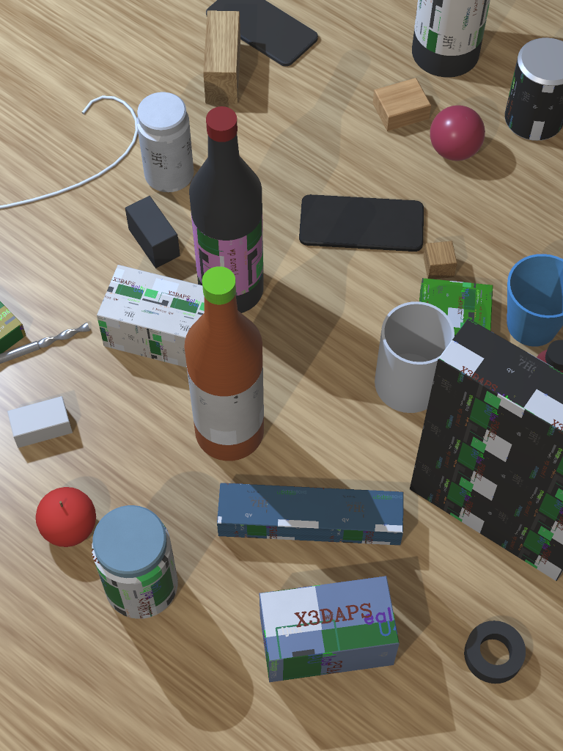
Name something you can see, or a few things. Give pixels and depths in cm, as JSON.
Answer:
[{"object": "ball", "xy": [457, 133], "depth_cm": 156.4}, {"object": "phone", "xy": [270, 29], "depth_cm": 171.0}]

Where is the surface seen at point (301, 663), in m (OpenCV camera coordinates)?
(0.019, 0.277, 1.263)

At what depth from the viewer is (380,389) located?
144.3 cm

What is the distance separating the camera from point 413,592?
135.1cm

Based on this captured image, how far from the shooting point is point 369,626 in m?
1.258

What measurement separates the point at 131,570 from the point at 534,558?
418 millimetres

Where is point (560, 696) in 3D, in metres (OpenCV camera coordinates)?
(0.276, 0.318, 1.300)

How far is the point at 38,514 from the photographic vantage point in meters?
1.343

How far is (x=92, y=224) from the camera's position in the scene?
1571 mm

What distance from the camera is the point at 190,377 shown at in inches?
51.15

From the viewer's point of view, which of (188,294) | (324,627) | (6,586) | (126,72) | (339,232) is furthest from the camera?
(126,72)

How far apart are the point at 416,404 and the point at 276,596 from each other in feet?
0.942

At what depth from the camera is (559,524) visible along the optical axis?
4.115 feet

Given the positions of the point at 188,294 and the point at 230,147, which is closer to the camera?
the point at 230,147

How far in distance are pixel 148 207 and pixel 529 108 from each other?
0.475 m

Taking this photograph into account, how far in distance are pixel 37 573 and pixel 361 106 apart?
0.716m

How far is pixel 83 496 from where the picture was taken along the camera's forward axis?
1351 mm
